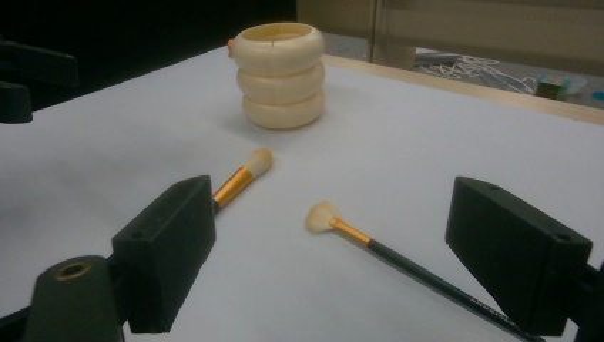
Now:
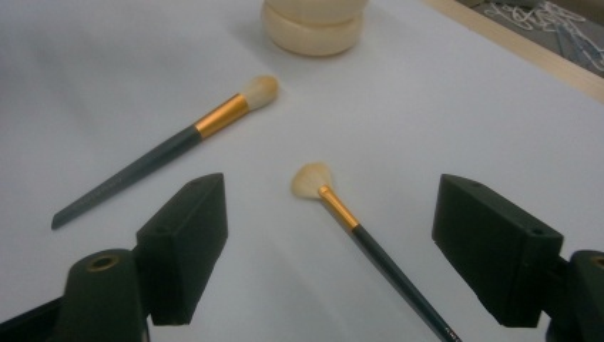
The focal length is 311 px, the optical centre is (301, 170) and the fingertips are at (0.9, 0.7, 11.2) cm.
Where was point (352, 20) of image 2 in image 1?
[316, 94]
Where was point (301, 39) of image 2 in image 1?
[280, 117]
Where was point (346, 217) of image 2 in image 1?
[359, 236]
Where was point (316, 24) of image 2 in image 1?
[290, 103]
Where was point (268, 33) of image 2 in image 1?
[251, 119]
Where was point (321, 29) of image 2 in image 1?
[294, 106]
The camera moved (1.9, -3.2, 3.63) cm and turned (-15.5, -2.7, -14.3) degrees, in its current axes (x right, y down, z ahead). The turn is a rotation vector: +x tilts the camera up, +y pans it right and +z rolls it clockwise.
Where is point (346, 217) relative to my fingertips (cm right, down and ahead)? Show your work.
In image 1: (359, 236)
Lens distortion: small
With the camera's turn undone = (359, 236) rotated by (15.5, 2.7, 14.3) degrees = (365, 166)
Parallax in y = 166 - 217 = -51 px
Pixels from centre = 166 - 170 = -4 px
Depth = (focal length × move down - pixels from centre × move ahead) / parallax = (311 × (-3.2) - (-4) × 3.63) / (-51) = (-995.2 - (-14.52)) / (-51) = -980.68 / (-51) = 19.2 cm
Right of the camera = (x - centre x) × depth / focal length = (346 - 301) × 19.2 / 311 = 2.8 cm
Down from the camera = (y - centre y) × depth / focal length = (217 - 170) × 19.2 / 311 = 2.9 cm
Offset = (right, down, depth) - fingertips = (2.8, 2.9, 19.2) - (0.9, 0.7, 11.2) = (1.9, 2.2, 8.0) cm
Between the fingers? no
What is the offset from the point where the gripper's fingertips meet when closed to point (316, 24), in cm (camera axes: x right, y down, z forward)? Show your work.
In image 1: (290, 103)
Lens distortion: small
With the camera's turn undone = (290, 103) rotated by (15.5, 2.7, 14.3) degrees = (334, 9)
Parallax in x = 334 - 316 = 18 px
Pixels from centre = 334 - 301 = 33 px
Depth = (focal length × move right - pixels from centre × move ahead) / parallax = (311 × 1.9 - 33 × 3.63) / 18 = (590.9 - 119.79) / 18 = 471.11 / 18 = 26.2 cm
Right of the camera = (x - centre x) × depth / focal length = (316 - 301) × 26.2 / 311 = 1.3 cm
Down from the camera = (y - centre y) × depth / focal length = (24 - 170) × 26.2 / 311 = -12.3 cm
Offset = (right, down, depth) - fingertips = (1.3, -12.3, 26.2) - (0.9, 0.7, 11.2) = (0.4, -13.0, 15.0) cm
Between the fingers? no
